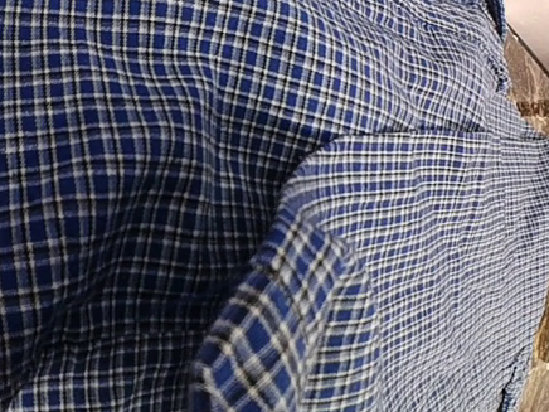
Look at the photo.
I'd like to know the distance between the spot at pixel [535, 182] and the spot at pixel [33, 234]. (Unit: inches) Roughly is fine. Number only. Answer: 15
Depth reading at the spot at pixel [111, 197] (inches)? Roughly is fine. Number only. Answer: 4
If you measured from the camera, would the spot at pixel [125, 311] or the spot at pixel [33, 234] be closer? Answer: spot at pixel [33, 234]
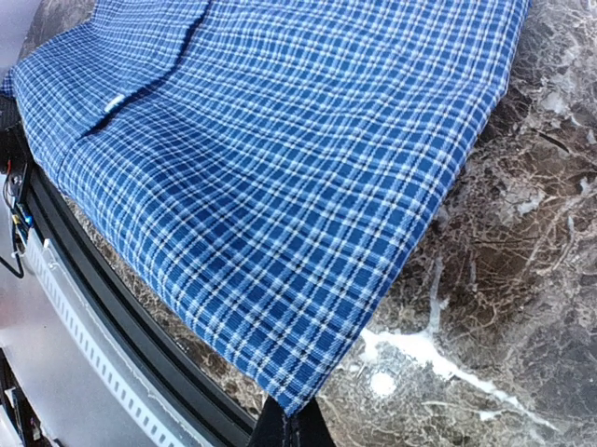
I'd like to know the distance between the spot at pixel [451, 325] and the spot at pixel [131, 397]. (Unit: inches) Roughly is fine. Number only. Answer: 10
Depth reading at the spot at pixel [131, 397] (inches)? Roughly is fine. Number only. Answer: 9
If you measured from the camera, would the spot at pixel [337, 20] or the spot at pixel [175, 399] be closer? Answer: spot at pixel [337, 20]
